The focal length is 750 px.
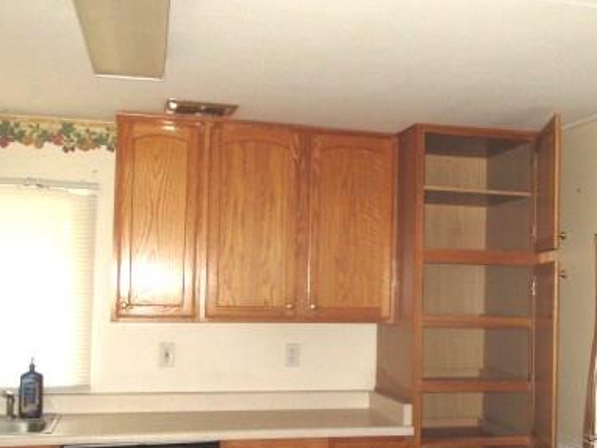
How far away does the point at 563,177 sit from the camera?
3.30 m

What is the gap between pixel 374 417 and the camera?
3.43 metres

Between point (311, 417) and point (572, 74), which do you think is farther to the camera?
point (311, 417)

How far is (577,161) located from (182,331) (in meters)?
1.98

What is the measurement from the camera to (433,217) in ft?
12.5

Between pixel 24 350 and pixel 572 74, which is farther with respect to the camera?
pixel 24 350

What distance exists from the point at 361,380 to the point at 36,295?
62.1 inches

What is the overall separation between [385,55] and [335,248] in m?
1.27

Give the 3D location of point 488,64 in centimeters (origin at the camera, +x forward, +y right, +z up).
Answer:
(244, 62, 52)

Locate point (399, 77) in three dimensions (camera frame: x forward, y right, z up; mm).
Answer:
(2627, 353, 510)

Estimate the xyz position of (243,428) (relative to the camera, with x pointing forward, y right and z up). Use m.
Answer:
(3.13, -0.23, -0.86)

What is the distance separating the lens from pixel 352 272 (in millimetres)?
3487

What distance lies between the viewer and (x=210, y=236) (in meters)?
3.40

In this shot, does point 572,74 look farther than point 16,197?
No

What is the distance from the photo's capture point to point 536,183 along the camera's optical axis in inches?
126

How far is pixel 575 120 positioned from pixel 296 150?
1246 mm

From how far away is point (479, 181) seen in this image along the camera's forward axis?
3817mm

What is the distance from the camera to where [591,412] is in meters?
2.10

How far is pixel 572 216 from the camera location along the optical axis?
3.20m

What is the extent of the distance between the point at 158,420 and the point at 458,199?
175 cm

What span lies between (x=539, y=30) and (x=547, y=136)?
91cm
